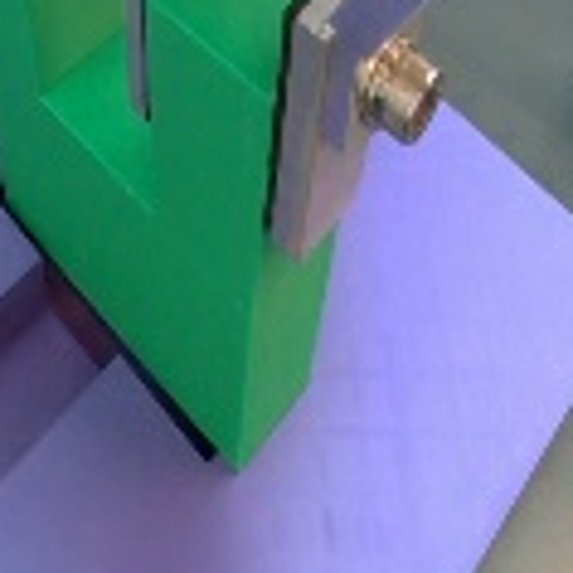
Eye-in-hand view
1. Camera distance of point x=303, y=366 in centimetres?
20.5
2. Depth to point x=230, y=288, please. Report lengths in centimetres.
16.2
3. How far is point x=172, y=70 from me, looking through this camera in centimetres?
14.0
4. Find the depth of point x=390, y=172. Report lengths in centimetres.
25.4
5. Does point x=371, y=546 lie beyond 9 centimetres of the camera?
Yes.
